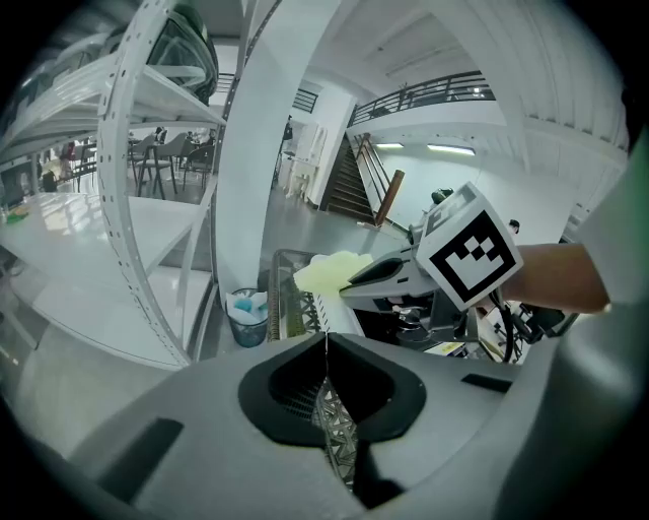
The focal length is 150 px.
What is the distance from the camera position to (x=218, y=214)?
566mm

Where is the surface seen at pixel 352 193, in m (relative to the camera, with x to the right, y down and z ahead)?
(0.711, -1.493, 3.458)

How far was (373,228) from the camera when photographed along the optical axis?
10.735 feet

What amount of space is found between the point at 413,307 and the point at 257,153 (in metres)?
0.673

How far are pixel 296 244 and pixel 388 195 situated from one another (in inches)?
96.48

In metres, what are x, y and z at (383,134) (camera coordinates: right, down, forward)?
(1.861, -3.694, 3.751)

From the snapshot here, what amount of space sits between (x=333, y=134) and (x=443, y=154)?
9.539ft

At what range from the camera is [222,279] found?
0.740 meters

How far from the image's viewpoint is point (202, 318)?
0.658m

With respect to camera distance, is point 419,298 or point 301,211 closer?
point 419,298

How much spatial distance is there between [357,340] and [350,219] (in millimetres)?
3236

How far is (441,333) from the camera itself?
131 millimetres

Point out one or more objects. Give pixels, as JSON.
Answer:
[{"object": "cloth", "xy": [331, 271]}, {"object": "stove", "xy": [400, 317]}]

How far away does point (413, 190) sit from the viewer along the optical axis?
3.618 metres

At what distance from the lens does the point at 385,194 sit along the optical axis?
122.97 inches

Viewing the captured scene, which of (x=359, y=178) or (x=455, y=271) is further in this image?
(x=359, y=178)

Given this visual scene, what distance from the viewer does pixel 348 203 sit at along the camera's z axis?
3261 mm

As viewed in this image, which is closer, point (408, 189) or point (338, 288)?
point (338, 288)
